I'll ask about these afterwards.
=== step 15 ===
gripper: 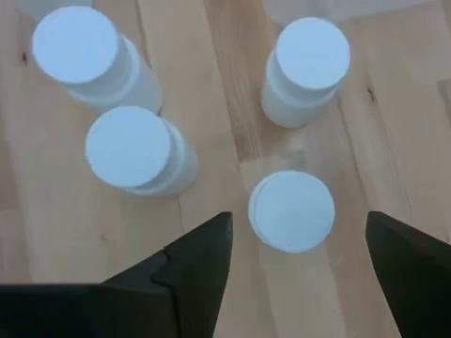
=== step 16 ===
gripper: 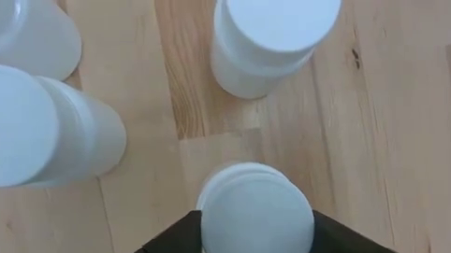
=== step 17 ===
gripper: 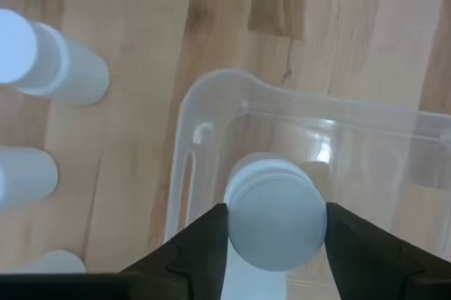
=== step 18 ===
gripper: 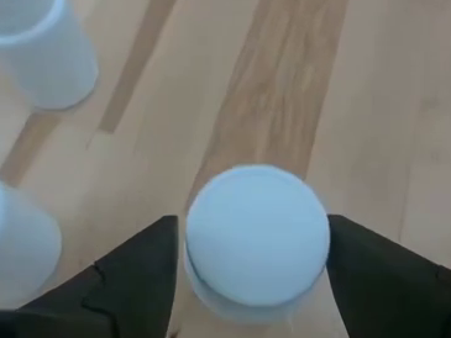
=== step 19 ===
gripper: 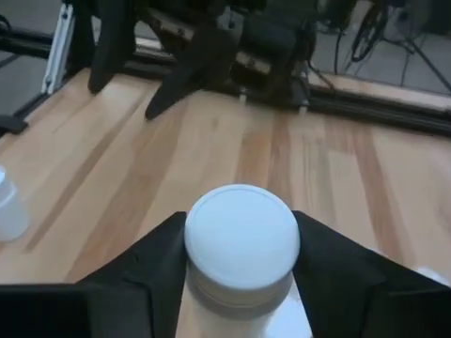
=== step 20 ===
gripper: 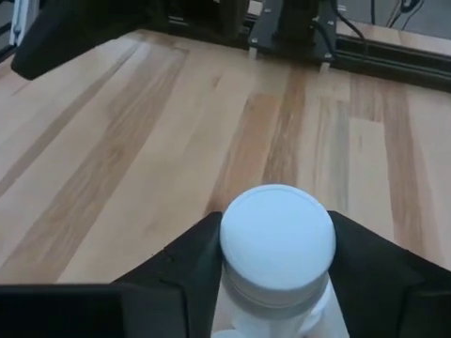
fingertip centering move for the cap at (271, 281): 3 millimeters to the left, 2 millimeters down
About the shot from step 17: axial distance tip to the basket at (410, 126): 112 millimeters
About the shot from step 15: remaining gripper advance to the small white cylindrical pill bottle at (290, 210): 23 millimeters
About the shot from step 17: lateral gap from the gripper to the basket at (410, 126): 107 millimeters to the right
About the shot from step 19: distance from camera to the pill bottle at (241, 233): 91 millimeters
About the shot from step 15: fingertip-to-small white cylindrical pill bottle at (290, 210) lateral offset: 2 millimeters to the left
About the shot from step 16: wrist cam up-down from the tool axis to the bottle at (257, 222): 6 millimeters up
